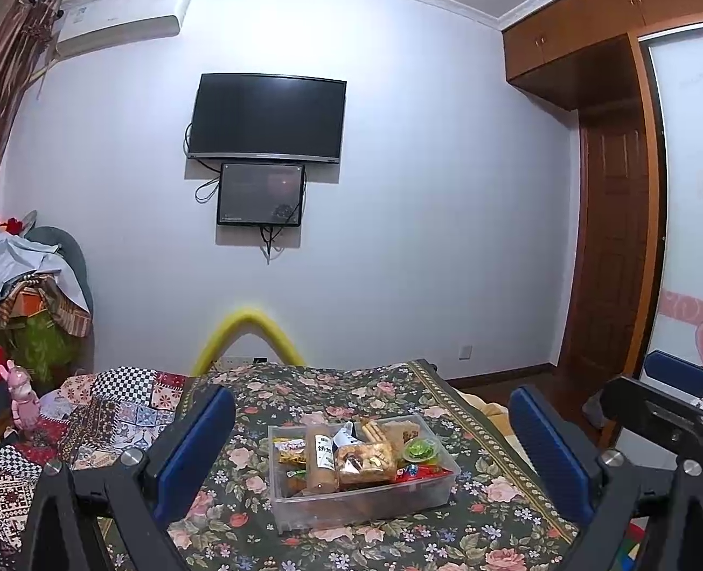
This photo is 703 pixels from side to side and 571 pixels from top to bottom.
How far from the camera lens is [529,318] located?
2.065 metres

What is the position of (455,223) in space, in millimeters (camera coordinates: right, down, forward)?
(582, -350, 1781)

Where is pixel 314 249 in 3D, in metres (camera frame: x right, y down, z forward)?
(-0.183, -0.176, 1.619)

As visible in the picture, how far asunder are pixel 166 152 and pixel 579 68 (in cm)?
226.4

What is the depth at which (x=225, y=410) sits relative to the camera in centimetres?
10.7

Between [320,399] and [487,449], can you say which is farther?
[320,399]

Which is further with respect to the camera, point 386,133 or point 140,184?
point 386,133

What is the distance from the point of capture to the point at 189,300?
4.929 ft

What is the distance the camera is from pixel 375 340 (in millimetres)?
1788

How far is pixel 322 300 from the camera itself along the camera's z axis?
5.491 feet

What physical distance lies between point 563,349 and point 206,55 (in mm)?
2969

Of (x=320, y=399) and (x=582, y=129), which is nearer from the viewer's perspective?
(x=320, y=399)

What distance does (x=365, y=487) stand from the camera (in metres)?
0.369

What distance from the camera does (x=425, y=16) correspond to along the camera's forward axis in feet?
4.898

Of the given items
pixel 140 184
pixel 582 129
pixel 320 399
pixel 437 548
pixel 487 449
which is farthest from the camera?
pixel 582 129

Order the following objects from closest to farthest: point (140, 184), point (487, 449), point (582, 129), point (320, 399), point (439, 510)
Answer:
point (439, 510) → point (487, 449) → point (320, 399) → point (140, 184) → point (582, 129)

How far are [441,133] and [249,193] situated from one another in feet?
3.537

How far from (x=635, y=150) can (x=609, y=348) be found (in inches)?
51.84

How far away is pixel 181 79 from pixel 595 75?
2.283 m

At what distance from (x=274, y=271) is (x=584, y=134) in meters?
2.296

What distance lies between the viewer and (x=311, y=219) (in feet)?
5.213

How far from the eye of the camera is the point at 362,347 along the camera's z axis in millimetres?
1777

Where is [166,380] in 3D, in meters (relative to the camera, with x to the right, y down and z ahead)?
(-0.605, 0.302, 0.925)
